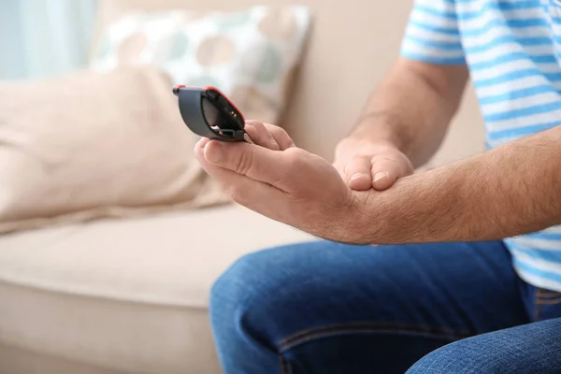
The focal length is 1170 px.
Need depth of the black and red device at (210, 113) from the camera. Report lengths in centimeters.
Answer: 114.9 cm
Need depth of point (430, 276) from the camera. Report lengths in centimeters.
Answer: 144.3 cm
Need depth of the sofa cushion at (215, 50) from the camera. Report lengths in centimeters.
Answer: 215.8 cm
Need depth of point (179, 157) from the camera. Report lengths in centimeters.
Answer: 204.8 cm
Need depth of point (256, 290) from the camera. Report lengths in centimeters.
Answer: 142.4 cm
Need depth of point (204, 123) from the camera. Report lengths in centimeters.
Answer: 114.1 cm
